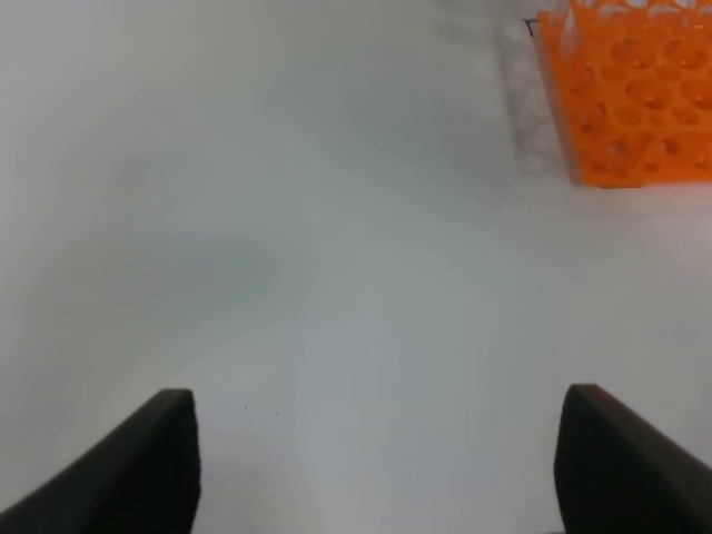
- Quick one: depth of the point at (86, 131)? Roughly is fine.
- Roughly 469 mm from the viewpoint.
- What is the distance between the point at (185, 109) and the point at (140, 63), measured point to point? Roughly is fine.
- About 59 mm, straight-line.
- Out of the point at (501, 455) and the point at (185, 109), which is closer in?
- The point at (501, 455), it seems.
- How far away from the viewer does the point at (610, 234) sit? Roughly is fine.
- Somewhere near 427 mm.
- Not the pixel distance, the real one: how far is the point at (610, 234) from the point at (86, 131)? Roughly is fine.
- Just about 355 mm.
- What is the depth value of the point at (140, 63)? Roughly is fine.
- Around 504 mm.
